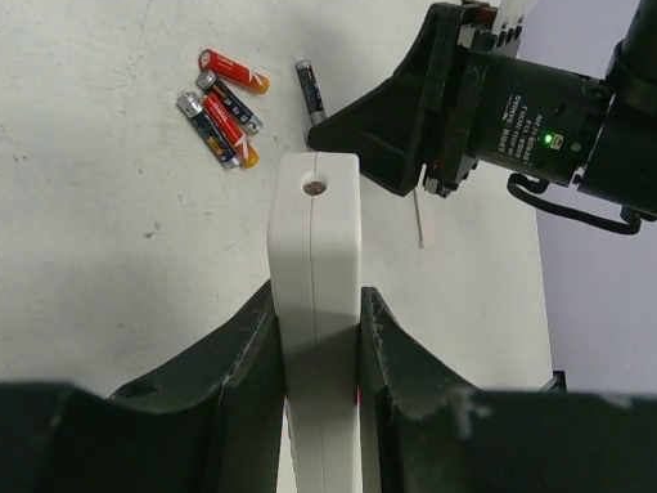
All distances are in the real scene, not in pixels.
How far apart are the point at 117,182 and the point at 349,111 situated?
137 mm

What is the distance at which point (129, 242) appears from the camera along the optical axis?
0.218 m

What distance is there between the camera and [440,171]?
27.0 centimetres

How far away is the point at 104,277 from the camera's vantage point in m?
0.208

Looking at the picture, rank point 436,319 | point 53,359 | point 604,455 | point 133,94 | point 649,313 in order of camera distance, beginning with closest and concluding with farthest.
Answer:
point 604,455, point 53,359, point 133,94, point 436,319, point 649,313

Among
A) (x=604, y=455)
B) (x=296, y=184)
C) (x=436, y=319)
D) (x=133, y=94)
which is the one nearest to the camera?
(x=604, y=455)

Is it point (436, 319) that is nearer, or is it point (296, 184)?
point (296, 184)

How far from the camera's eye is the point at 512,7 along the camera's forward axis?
0.240 meters

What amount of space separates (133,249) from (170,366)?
0.478 ft

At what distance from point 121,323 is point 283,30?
20.6 centimetres

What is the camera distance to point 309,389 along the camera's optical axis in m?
0.131

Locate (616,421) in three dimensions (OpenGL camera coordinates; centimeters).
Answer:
(1.9, -1.1, -3.3)

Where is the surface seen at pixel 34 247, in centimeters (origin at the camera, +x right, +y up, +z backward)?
(-10.8, 0.0, -18.7)

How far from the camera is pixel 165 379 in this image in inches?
3.14

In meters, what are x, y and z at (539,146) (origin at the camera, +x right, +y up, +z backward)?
(0.104, 0.049, -0.245)

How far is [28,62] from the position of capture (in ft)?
0.624

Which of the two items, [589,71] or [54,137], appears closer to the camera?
[54,137]

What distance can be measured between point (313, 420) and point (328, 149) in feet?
0.664

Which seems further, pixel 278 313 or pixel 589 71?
pixel 589 71

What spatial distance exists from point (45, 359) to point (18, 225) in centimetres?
5.0

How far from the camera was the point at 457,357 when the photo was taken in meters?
0.487

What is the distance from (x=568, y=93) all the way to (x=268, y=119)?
0.162m

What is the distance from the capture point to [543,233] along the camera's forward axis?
31.73 inches
